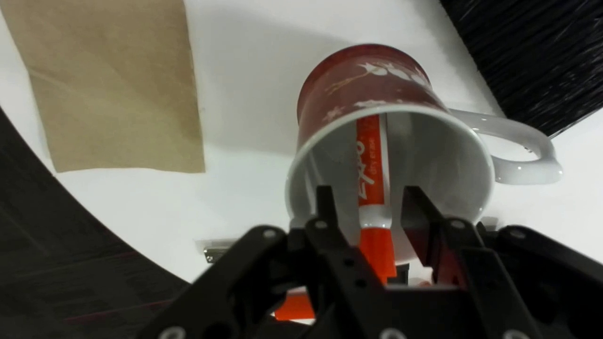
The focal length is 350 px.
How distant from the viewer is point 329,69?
205 mm

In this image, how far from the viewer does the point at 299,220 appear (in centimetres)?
17.5

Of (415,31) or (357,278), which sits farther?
(415,31)

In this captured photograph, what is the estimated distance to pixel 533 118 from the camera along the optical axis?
0.705 ft

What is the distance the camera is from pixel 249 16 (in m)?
0.202

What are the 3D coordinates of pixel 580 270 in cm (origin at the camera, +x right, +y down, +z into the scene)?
(7.9, 2.8, 9.9)

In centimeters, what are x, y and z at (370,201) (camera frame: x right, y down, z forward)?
(3.4, 1.6, 17.7)

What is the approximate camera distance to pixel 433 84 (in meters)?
0.222

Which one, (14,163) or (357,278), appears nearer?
(357,278)

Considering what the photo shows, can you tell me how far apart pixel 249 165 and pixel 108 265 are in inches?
55.34

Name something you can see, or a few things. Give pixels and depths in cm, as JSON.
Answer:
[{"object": "slim red-and-white dry-erase marker", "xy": [375, 213], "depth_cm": 17.5}]

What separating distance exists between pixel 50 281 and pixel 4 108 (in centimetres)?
157.1

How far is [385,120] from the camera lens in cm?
19.2

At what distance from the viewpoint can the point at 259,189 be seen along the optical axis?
0.273 m

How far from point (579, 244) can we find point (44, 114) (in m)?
0.430

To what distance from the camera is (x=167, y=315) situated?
0.084m

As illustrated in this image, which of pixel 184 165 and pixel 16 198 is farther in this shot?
pixel 16 198

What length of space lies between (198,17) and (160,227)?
17.9cm
